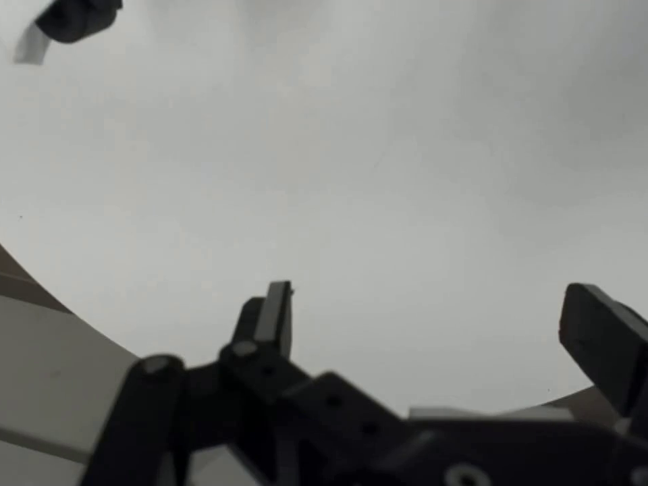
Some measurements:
Find the distance between the rod at <77, 19> and the camera.
Answer:
20.2 cm
how much further back is the spot at pixel <131, 291> compared to the spot at pixel <140, 423>
Answer:
57.8 cm
What's the depth to the spot at pixel <330, 211>?
Answer:
52.5 cm
From where this photo was taken, how far away is the spot at pixel <244, 245>?
Answer:
58.0 cm
How much distance separates the camera from the spot at pixel <103, 225>?
Answer:
61.4 cm
Would you say the spot at pixel <7, 309> or the spot at pixel <552, 155> is farther from the camera?
Answer:
the spot at pixel <7, 309>
